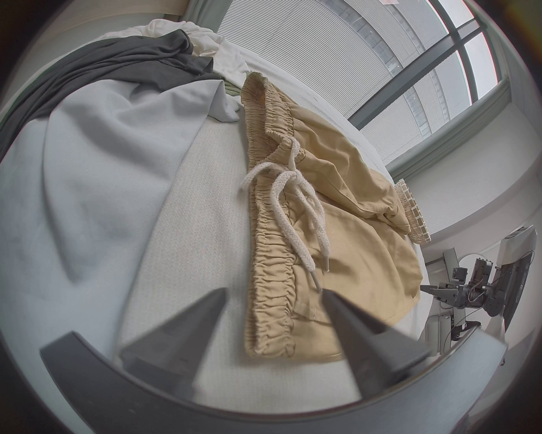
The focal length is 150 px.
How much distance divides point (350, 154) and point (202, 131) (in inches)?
6.92

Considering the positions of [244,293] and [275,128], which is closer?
[244,293]

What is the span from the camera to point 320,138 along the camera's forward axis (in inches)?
5.67

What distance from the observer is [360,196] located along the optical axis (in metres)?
0.18

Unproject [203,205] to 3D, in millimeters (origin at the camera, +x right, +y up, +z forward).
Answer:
(-46, 8, 97)

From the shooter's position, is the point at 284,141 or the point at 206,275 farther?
the point at 284,141

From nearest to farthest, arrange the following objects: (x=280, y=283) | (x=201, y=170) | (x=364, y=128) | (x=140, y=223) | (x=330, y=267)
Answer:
(x=140, y=223) → (x=280, y=283) → (x=201, y=170) → (x=330, y=267) → (x=364, y=128)

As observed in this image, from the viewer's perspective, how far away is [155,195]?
75 millimetres

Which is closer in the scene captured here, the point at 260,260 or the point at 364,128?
the point at 260,260

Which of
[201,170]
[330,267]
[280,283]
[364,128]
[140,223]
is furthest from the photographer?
[364,128]

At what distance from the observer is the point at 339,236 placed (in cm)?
15.6

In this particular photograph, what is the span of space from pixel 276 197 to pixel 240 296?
0.07m

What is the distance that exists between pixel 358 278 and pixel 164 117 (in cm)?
24.4

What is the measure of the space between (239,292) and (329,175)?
0.452 feet

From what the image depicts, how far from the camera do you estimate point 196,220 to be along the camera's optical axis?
0.09m

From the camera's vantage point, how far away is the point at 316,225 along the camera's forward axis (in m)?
0.12

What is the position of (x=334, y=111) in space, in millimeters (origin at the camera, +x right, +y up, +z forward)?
(389, 636, 716)

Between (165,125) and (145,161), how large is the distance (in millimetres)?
39

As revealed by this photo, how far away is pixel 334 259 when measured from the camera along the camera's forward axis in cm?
13.5

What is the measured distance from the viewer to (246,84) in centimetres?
15.5

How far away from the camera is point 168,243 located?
0.07m

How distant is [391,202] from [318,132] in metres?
0.18

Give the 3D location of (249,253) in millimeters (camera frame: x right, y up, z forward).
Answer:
(-14, -26, 99)
